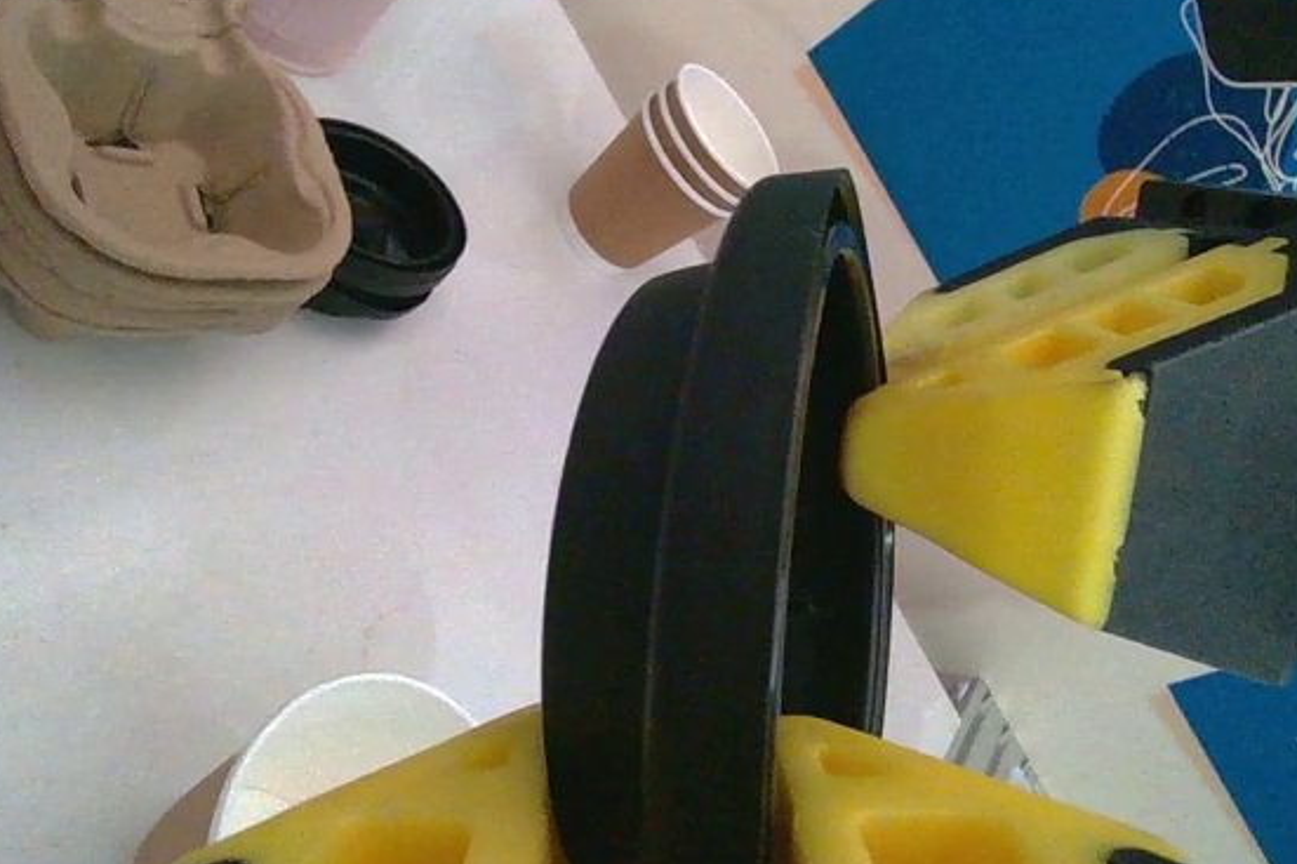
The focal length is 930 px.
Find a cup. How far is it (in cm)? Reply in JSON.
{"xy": [356, 723], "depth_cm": 25.5}
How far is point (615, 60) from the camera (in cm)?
78.6
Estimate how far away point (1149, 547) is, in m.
0.117
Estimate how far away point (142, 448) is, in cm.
32.3
